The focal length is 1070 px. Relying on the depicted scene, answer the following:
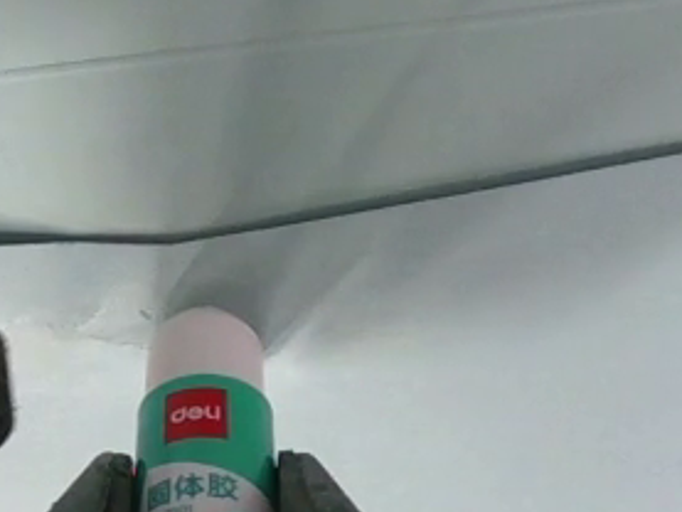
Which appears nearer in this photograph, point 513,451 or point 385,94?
point 385,94

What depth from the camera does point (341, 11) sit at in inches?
5.25

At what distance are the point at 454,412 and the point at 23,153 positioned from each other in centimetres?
7.9

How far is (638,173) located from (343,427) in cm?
6.3

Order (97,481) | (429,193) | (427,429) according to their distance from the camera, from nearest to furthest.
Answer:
(97,481), (429,193), (427,429)

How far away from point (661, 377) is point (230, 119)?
7.6cm

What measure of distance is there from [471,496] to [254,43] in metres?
0.09

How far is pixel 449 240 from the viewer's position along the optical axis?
15.3 centimetres

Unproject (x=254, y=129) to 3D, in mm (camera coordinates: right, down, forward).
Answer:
(-12, -17, 144)

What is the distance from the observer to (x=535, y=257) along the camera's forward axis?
0.504 ft

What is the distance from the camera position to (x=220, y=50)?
0.14 metres

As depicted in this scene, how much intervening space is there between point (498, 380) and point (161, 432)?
0.06 m

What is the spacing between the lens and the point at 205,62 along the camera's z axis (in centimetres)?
13.8

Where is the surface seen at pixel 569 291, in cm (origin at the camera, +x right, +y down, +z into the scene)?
(3.2, 0.5, 15.7)

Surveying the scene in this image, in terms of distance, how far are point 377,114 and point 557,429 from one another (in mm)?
64

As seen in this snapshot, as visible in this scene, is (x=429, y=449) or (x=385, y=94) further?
(x=429, y=449)

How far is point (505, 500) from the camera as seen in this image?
185mm

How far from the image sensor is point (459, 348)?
16.5cm

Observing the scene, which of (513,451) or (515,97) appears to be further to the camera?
(513,451)

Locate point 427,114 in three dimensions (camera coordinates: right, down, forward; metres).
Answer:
(0.011, -0.018, 0.142)

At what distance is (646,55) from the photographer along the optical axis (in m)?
0.14

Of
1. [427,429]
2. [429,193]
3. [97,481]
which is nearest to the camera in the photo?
[97,481]

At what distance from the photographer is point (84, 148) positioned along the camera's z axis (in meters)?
0.15
